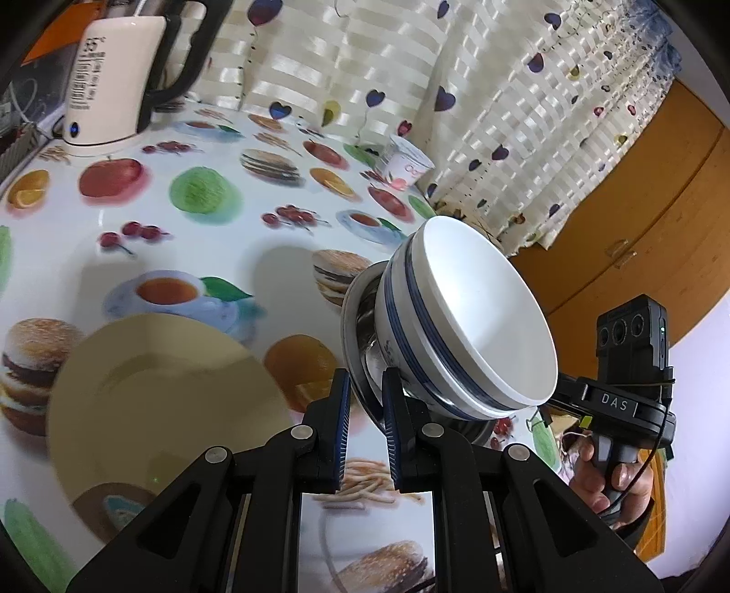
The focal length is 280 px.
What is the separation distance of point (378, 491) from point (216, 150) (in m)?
0.437

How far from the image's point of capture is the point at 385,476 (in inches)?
7.60

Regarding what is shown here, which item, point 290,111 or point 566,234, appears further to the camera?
point 566,234

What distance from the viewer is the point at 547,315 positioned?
37.66 inches

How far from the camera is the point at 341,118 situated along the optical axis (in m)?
0.517

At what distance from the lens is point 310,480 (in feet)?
0.210

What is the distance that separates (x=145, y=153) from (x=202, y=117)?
0.170m

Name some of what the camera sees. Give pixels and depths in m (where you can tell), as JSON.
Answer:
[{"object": "yogurt pot", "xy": [407, 163], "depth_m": 0.500}, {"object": "pale yellow plate", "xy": [169, 411], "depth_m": 0.128}, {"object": "cream electric kettle", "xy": [114, 82]}, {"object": "table", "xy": [192, 256], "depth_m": 0.208}]

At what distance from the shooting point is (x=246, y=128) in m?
0.388

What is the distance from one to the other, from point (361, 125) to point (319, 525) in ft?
2.258

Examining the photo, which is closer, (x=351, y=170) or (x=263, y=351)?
(x=263, y=351)

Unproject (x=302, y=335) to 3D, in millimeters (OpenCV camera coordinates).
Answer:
(-50, 24, 229)

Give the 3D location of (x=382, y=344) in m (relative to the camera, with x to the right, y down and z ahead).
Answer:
(0.009, 0.017, 0.128)

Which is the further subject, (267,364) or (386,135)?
(386,135)

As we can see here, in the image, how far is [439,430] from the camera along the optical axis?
3.08 inches

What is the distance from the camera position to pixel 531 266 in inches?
39.60

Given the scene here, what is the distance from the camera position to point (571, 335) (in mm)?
869

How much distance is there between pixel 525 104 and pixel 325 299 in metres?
0.742
